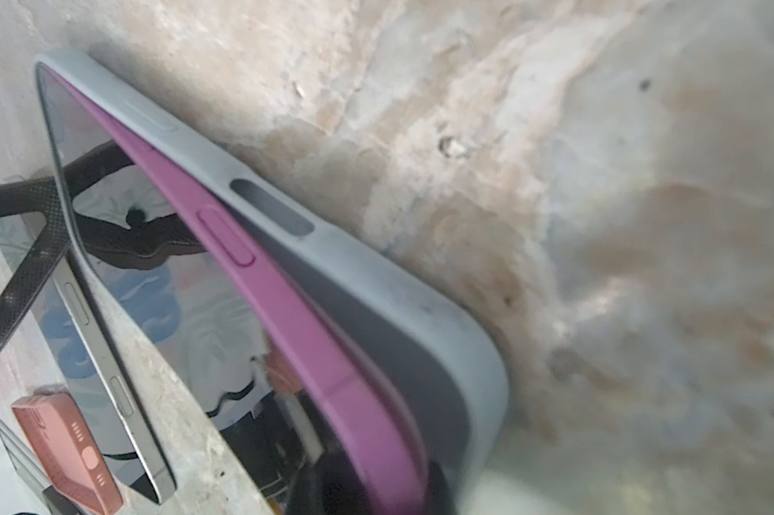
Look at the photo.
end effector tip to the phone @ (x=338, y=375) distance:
2.8 cm
